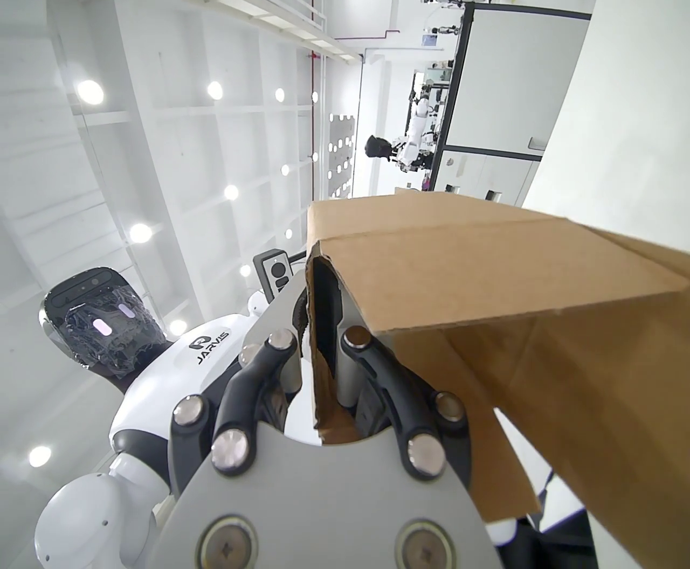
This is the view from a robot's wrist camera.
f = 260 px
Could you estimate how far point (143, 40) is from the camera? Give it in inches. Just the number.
101.9

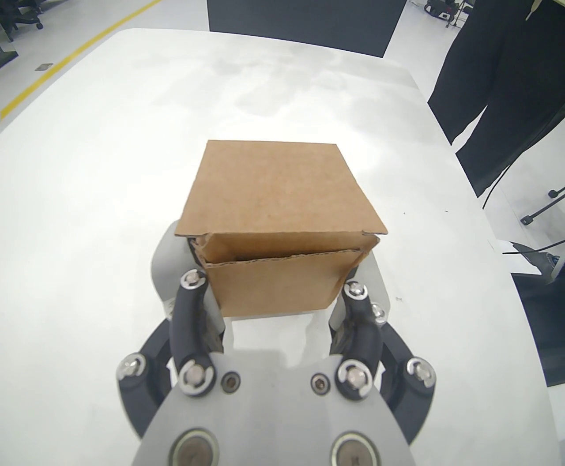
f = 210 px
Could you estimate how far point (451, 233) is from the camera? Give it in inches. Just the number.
8.4

